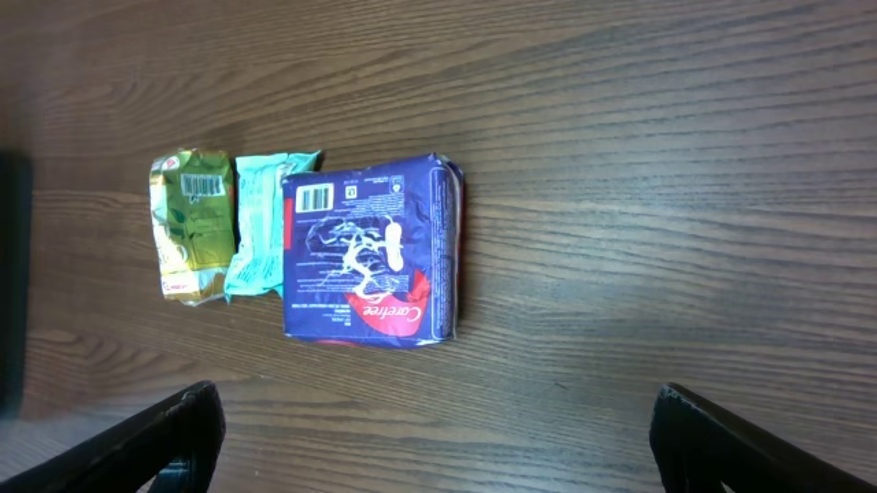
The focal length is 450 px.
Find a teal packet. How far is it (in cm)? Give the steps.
Position in the image: (254, 275)
Opposite edges: (265, 291), (277, 154)
Size in pixels = √((277 − 265)² + (291 − 154)²) = 138 px
True size ≈ 11.8 cm
Distance = focal length × true size / size in pixels = 450 × 11.8 / 138 = 38.5 cm
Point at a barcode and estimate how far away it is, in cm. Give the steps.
Position in the image: (202, 185)
Opposite edges: (182, 185), (222, 185)
Size in pixels = 222 − 182 = 40 px
True size ≈ 3.0 cm
Distance = focal length × true size / size in pixels = 450 × 3.0 / 40 = 33.8 cm
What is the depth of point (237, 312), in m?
0.407
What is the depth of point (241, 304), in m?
0.406
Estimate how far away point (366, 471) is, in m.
0.346
